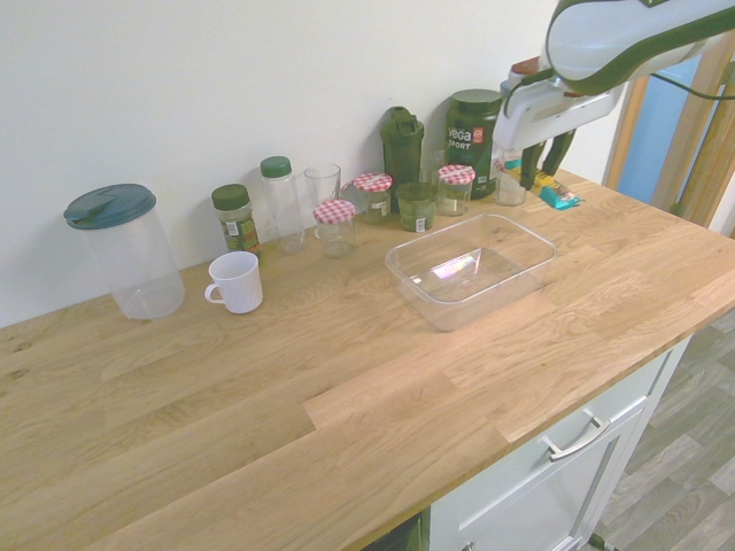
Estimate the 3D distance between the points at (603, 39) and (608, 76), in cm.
3.2
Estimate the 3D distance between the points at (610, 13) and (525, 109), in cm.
17.5
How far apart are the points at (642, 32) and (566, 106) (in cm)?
22.8
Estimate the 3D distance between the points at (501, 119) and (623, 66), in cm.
19.1
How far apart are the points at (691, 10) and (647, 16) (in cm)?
3.1
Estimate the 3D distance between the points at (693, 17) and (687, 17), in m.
0.004
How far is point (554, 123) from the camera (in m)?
0.59
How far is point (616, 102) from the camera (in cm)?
62.5
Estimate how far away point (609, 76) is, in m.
0.40
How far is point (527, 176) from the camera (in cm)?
67.1
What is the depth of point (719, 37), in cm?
43.1
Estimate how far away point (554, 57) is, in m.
0.43
